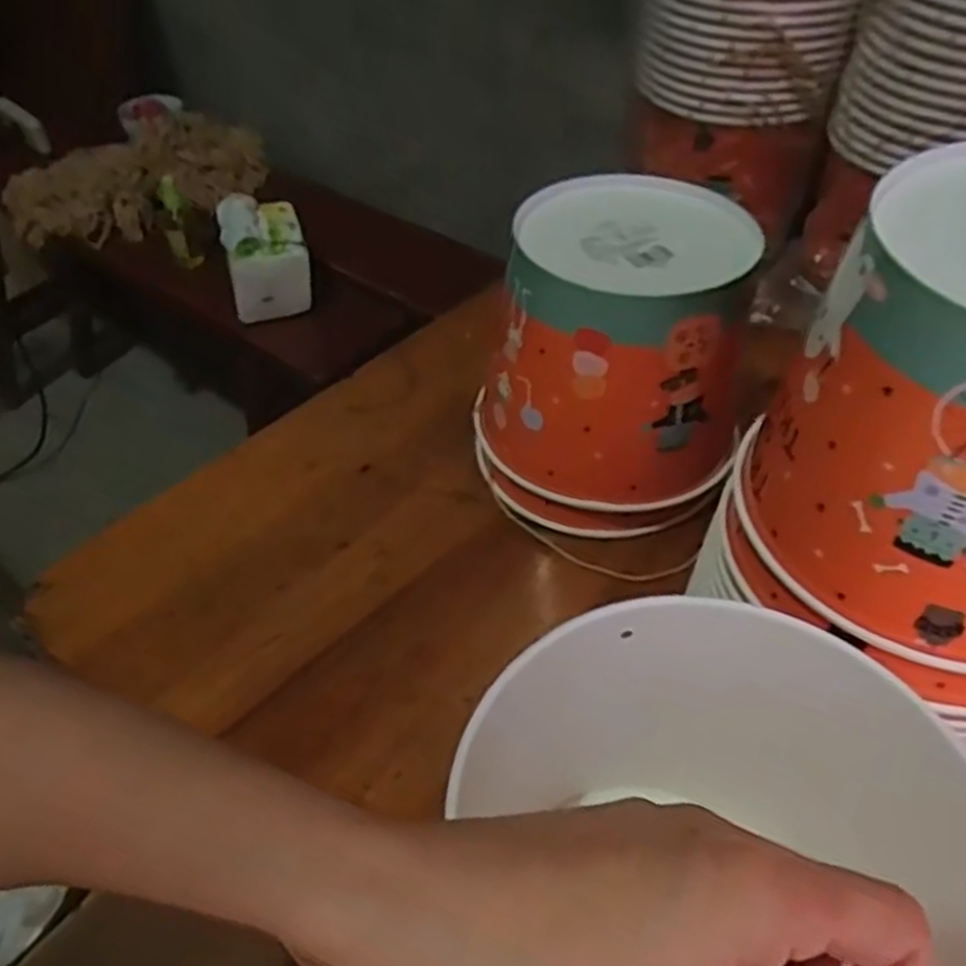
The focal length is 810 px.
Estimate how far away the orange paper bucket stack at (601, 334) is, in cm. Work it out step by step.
Endpoints: (620, 172), (620, 536)
True size ≈ 21.7 cm
Apparent size = 536 − 172 = 364 px
Distance = focal length × true size / apparent size = 810 × 21.7 / 364 = 48.3 cm
